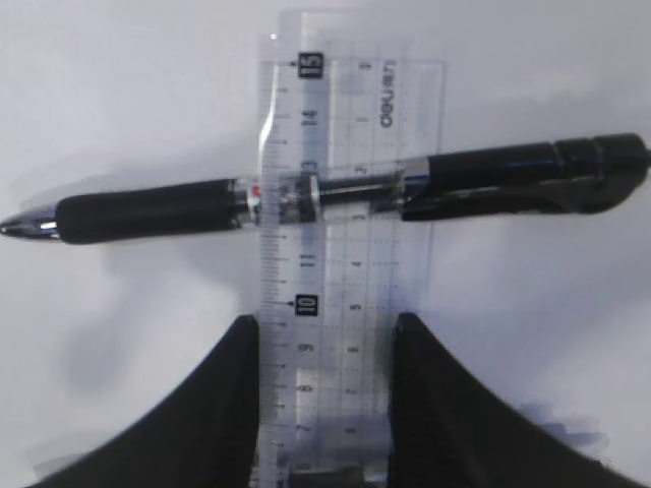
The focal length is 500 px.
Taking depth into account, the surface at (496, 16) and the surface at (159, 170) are 0.080 metres apart.
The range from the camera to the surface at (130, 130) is 0.113 metres.
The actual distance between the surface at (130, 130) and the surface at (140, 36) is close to 0.020 metres.
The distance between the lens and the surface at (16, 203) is 0.119 metres.
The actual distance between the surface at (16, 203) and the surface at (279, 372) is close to 0.074 metres.
